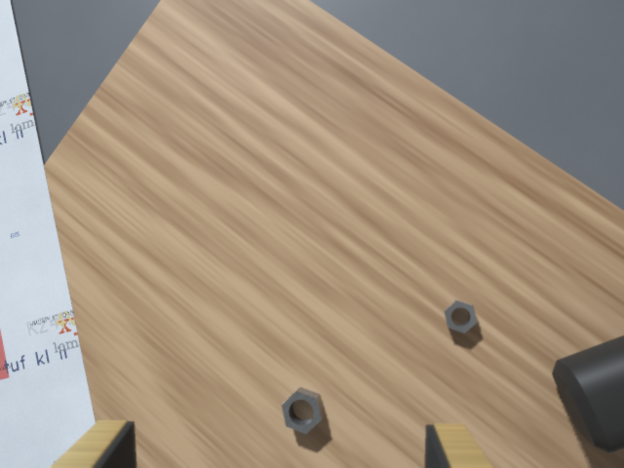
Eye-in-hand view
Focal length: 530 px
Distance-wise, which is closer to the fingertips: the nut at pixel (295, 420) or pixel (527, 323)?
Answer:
the nut at pixel (295, 420)
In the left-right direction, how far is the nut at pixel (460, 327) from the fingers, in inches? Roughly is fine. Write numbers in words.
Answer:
right by two inches
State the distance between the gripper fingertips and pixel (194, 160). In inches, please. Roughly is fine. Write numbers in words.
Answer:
five inches
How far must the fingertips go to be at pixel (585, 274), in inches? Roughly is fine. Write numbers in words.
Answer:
five inches
